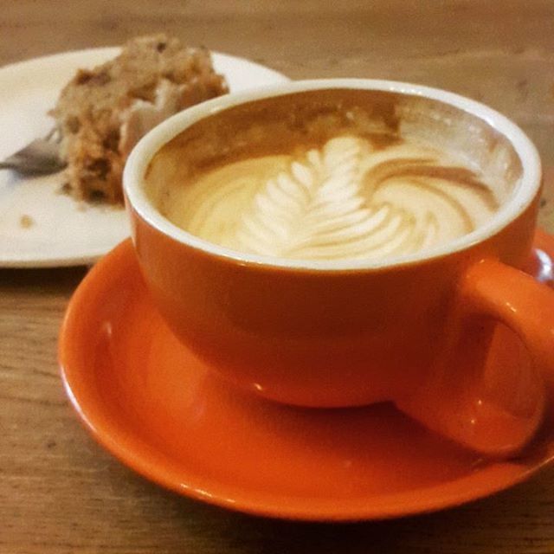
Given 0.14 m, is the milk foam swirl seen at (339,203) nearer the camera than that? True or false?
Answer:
False
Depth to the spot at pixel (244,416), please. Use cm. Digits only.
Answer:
29.0
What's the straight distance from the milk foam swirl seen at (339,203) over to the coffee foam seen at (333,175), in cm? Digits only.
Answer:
1.5
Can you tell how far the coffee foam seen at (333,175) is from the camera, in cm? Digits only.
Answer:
31.8
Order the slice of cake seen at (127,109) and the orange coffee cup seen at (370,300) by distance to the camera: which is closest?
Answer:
orange coffee cup
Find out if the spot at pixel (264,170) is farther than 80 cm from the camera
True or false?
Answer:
False
